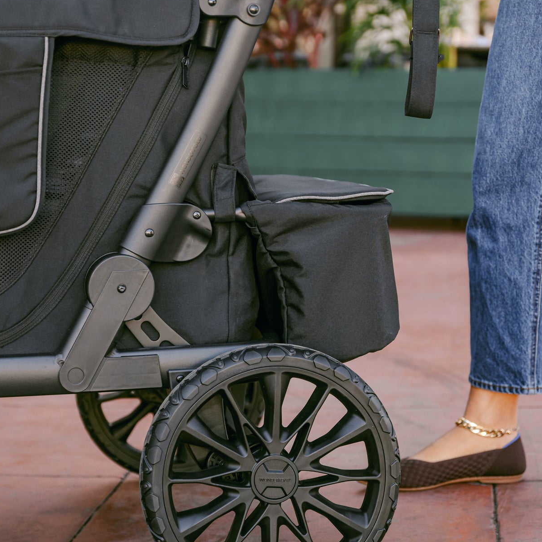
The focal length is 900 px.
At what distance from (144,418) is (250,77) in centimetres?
339

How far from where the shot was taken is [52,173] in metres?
1.29

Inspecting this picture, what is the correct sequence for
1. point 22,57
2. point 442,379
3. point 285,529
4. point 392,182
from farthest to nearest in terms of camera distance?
point 392,182 → point 442,379 → point 285,529 → point 22,57

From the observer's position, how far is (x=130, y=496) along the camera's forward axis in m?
1.80

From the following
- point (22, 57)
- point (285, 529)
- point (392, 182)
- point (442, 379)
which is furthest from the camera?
point (392, 182)

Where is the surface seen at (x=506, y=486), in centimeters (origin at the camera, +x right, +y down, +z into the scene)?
(48, 44, 185)

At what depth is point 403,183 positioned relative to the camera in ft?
16.9

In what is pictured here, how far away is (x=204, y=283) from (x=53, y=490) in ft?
2.43

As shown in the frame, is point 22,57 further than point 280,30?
No

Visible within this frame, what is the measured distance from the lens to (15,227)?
1.24 metres

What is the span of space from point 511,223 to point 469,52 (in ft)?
13.8

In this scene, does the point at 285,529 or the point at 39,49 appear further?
the point at 285,529

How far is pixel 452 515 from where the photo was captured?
1712 mm

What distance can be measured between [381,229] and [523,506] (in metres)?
0.72

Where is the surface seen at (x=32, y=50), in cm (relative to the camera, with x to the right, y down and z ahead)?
(-32, -30, 121)

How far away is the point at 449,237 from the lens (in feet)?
16.8

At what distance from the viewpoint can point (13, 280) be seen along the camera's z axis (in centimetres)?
129

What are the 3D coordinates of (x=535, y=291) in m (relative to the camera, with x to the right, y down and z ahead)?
(0.53, 0.04, 1.80)

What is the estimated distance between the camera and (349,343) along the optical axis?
1.37 meters

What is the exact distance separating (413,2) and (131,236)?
54 cm

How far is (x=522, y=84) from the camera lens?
177 centimetres

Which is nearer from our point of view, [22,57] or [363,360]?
[22,57]

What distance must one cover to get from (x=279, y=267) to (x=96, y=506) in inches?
28.5
